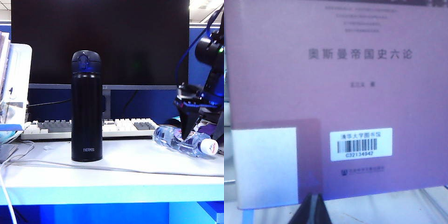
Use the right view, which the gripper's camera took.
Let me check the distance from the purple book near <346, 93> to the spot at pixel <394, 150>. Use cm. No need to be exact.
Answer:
Looks like 5 centimeters.
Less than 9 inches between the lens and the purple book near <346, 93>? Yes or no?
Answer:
yes
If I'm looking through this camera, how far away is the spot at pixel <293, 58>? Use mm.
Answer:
118 millimeters or so.
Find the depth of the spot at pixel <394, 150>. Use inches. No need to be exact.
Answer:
That's 6 inches.
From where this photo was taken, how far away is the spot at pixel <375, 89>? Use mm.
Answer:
Estimated at 131 millimeters.
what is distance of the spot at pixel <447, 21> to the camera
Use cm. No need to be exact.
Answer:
The depth is 13 centimeters.
